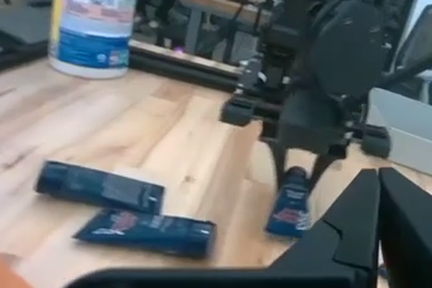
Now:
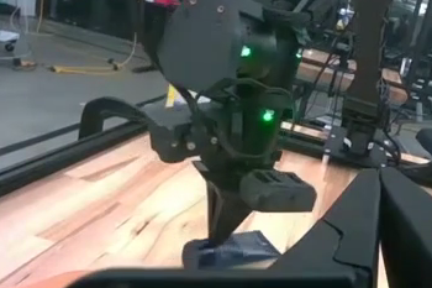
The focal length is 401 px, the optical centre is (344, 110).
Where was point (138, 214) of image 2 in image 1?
[10, 149]
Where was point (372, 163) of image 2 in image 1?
[286, 96]
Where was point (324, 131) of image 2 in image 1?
[239, 67]
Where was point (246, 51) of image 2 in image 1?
moved
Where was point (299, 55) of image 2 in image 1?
moved
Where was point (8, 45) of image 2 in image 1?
out of view
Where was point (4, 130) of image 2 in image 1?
out of view
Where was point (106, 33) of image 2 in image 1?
out of view
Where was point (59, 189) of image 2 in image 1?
out of view
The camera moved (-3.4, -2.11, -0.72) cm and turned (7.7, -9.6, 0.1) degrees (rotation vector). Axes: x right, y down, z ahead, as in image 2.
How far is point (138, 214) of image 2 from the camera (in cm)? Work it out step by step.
In image 1: (10, 149)
Lens distortion: too large to triangulate
Depth ≈ 45.0 cm
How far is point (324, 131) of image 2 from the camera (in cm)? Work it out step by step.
In image 1: (239, 67)
Lens distortion: small
Without the rotation = (239, 67) rotated by (-7.7, 9.6, -0.1) degrees = (309, 122)
Disparity in x = 309 - 324 = -15 px
Pixels from centre = 309 - 344 = -35 px
Depth = (focal length * move right - pixels from centre * move ahead) / disparity = (401 * (-3.4) - (-35) * (-0.72)) / (-15) = (-1363.4 - 25.2) / (-15) = -1388.6 / (-15) = 92.6 cm
